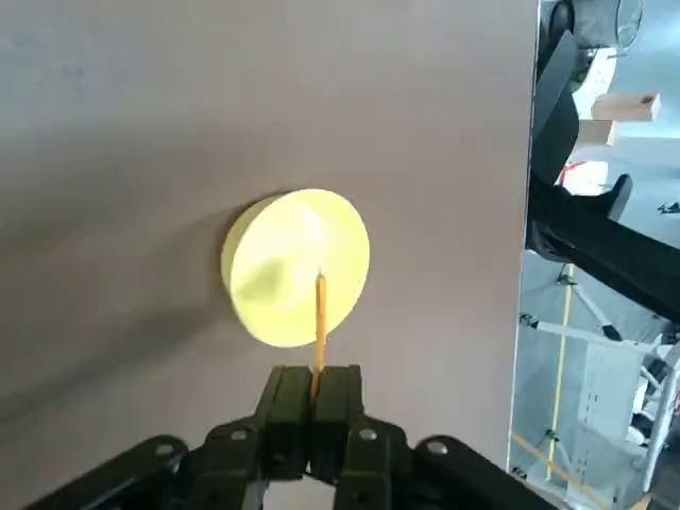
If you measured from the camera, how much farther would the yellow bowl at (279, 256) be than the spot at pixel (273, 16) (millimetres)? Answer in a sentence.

The yellow bowl at (279, 256) sits 49 millimeters further back.

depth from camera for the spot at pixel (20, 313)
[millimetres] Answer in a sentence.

The spot at pixel (20, 313) sits about 233 millimeters away.

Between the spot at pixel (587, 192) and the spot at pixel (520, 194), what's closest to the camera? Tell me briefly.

The spot at pixel (520, 194), it seems.

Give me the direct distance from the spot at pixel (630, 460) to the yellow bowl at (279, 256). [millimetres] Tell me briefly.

Estimated: 2812 millimeters.

